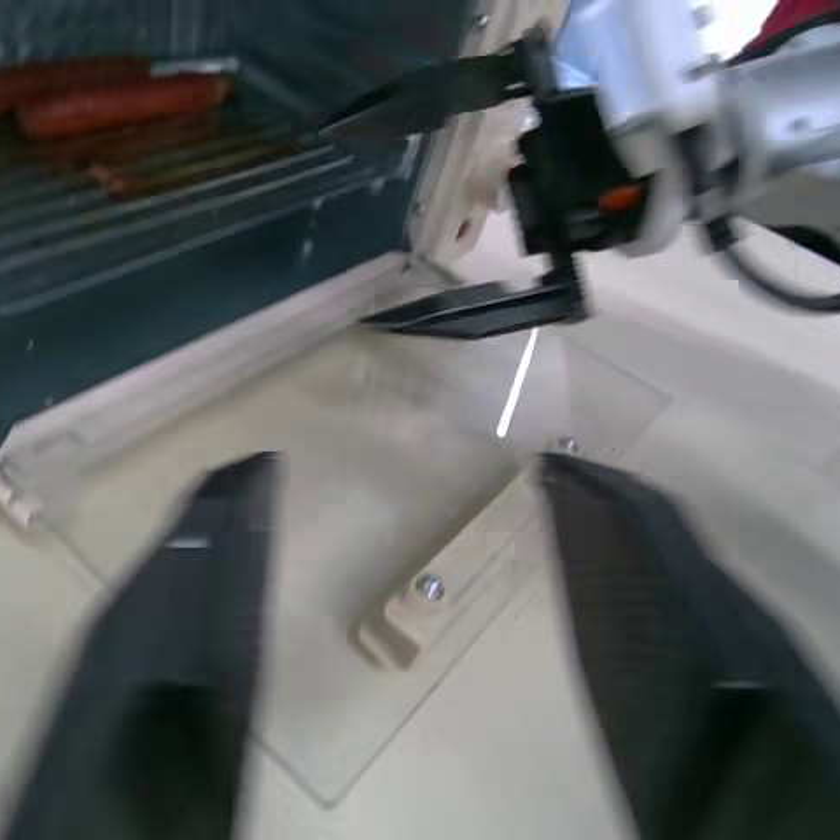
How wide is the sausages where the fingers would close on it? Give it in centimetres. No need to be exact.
About 2 centimeters, judging by the image.

